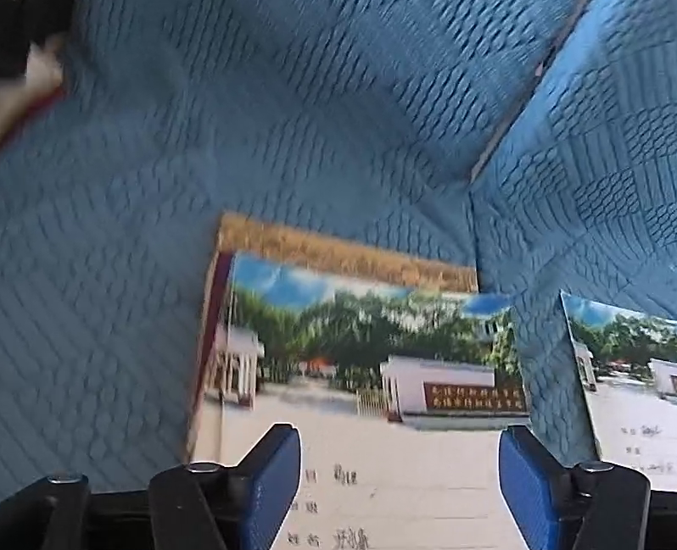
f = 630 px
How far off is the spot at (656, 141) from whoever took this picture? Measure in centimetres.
48.2 centimetres
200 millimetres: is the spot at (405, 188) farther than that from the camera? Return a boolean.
True
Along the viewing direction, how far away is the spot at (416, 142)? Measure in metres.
0.507 metres
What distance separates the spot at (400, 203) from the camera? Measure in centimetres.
48.7 centimetres
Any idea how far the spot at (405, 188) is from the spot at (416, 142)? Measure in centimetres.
4.2 centimetres
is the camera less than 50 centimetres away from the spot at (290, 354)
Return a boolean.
True
